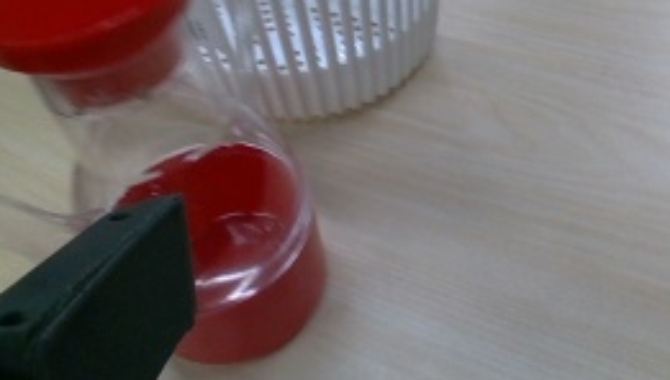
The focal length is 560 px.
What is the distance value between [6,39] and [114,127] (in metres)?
0.027

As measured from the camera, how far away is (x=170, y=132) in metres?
0.133

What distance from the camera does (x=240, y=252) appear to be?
0.516 feet

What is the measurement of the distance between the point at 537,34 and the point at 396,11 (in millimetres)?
92

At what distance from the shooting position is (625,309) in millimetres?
172

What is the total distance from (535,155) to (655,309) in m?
0.075

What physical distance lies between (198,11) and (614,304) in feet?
0.575

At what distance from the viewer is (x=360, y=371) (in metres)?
0.175

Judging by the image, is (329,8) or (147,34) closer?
(147,34)

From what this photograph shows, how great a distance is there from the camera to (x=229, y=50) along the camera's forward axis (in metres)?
0.216

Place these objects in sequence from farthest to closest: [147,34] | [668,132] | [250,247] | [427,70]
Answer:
1. [427,70]
2. [668,132]
3. [250,247]
4. [147,34]

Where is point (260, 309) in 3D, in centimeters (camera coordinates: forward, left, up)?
(16.4, 2.1, -3.4)

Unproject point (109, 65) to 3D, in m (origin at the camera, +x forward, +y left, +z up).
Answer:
(0.108, 0.041, 0.023)

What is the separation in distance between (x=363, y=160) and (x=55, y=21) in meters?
0.140

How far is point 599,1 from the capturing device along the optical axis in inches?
10.89

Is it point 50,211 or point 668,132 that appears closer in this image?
point 668,132

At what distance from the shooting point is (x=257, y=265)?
15.7 cm

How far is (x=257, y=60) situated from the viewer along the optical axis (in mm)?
219

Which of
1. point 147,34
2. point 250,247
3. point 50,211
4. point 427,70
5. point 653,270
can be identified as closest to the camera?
point 147,34

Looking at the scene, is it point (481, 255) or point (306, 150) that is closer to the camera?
point (481, 255)

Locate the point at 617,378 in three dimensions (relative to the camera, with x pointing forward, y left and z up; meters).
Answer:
(0.160, -0.085, -0.057)

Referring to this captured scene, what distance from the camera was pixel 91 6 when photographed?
0.350ft

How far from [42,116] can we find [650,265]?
271mm
